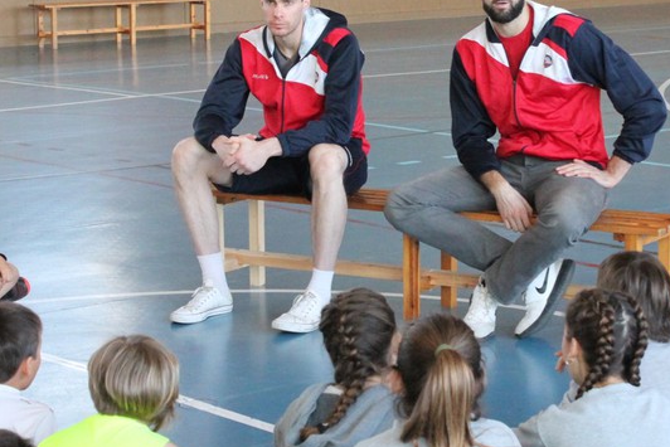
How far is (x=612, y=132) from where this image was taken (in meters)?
10.9

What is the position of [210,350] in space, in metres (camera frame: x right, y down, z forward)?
(-0.47, 0.49, 5.66)

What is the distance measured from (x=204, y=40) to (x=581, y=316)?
53.5ft

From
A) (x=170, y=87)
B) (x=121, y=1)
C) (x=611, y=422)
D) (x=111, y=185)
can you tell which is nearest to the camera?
(x=611, y=422)

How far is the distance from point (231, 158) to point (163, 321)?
2.39ft

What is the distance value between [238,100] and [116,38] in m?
13.3

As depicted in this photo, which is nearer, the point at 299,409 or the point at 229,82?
the point at 299,409

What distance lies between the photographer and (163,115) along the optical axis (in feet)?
39.2

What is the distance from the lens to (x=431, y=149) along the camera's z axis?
10082 mm

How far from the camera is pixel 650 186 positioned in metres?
8.56

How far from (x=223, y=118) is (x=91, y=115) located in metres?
5.96

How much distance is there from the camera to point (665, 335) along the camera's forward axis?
12.3ft

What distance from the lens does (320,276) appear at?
600cm

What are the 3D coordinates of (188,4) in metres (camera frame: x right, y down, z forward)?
(-2.01, -3.01, 20.21)

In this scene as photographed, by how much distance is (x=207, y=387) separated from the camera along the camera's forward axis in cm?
520

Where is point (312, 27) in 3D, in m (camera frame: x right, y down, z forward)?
(-0.09, -0.84, 6.29)

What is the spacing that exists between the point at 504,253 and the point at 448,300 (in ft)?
1.64

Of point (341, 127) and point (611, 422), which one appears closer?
point (611, 422)

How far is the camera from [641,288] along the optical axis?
3.83m

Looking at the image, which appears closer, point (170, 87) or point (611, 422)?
point (611, 422)

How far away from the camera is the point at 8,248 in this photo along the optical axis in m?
7.31

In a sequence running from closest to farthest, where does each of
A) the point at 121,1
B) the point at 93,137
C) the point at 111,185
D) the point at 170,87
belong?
the point at 111,185 → the point at 93,137 → the point at 170,87 → the point at 121,1

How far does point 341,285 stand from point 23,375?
295cm
